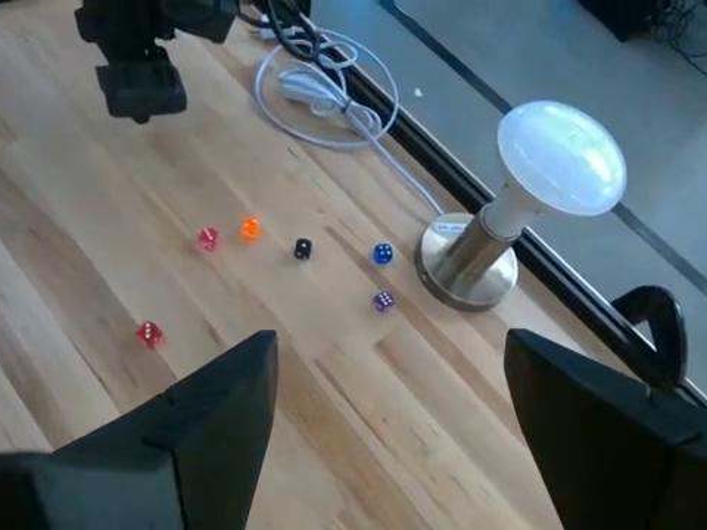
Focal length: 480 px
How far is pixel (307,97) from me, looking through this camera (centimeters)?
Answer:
Its depth is about 50.7 centimeters.
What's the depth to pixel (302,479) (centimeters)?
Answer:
It's 34.5 centimeters away.
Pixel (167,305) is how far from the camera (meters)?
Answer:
Its depth is about 0.384 meters.
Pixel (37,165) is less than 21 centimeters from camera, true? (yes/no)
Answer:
no
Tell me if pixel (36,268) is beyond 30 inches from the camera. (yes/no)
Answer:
no
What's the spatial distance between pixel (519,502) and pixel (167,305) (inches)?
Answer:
Roughly 12.5 inches.
